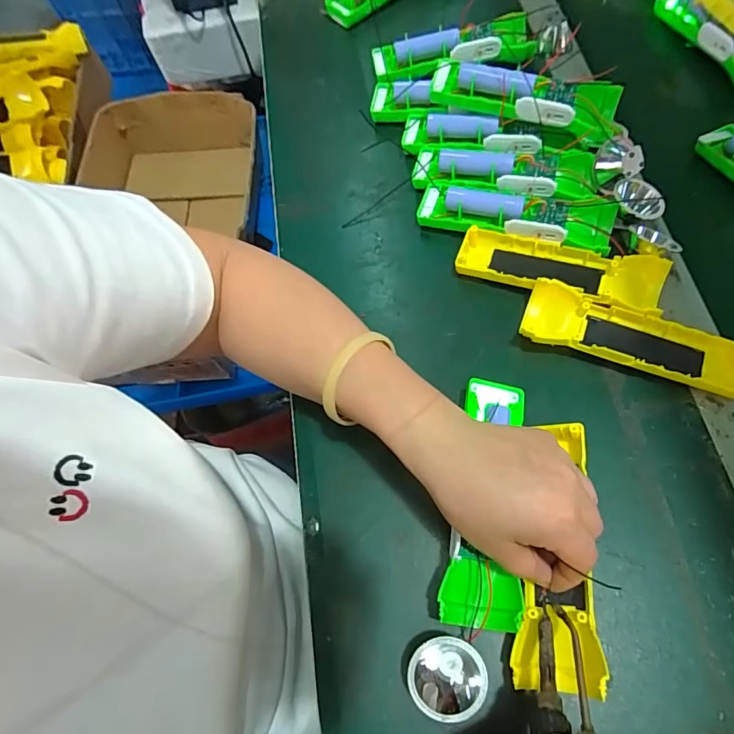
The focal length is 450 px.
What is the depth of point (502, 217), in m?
0.372
